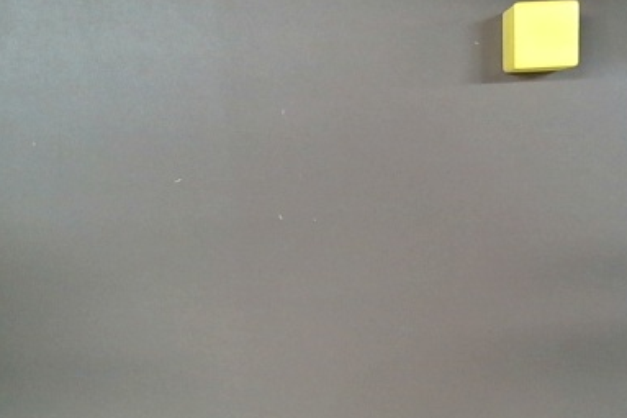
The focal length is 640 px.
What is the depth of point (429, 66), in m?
0.538
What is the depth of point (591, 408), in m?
0.598
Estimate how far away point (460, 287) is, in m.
0.576
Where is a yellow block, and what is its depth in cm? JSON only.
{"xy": [539, 28], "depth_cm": 48.3}
